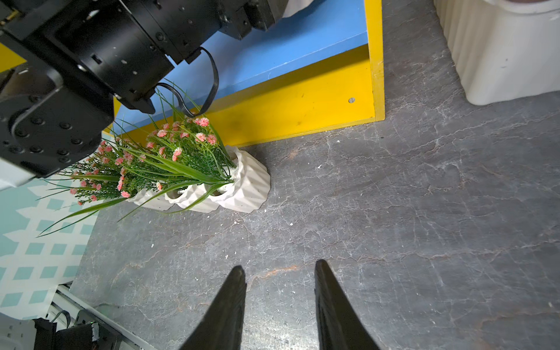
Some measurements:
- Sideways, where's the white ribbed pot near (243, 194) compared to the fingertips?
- 1.9 inches to the left
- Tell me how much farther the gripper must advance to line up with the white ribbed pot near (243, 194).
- 7.2 inches
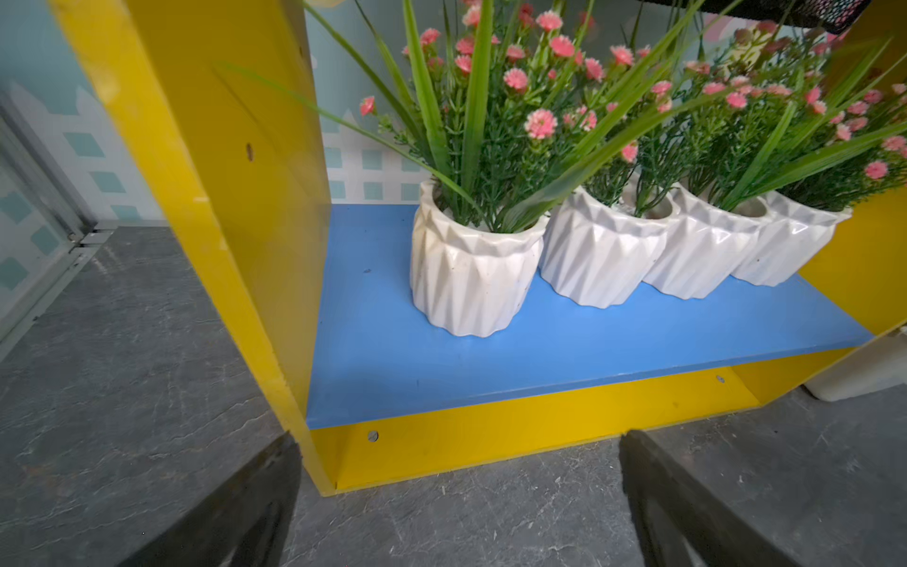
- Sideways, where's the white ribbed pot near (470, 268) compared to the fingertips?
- 0.3 inches to the right
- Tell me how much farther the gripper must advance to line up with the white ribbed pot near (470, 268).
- 4.3 inches
